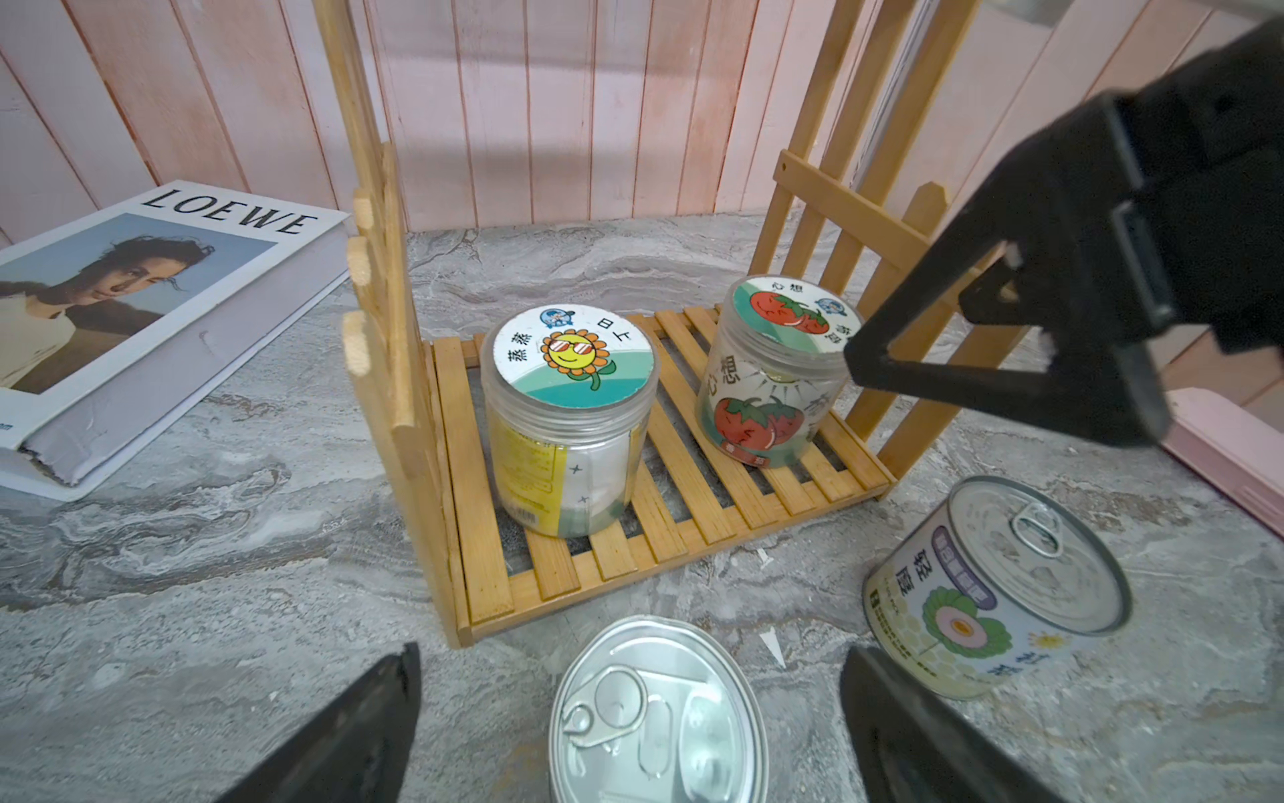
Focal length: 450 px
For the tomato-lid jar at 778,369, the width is 75 mm.
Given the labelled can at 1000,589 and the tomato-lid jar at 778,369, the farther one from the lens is the tomato-lid jar.
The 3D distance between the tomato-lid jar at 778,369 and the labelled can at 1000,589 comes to 127 mm.
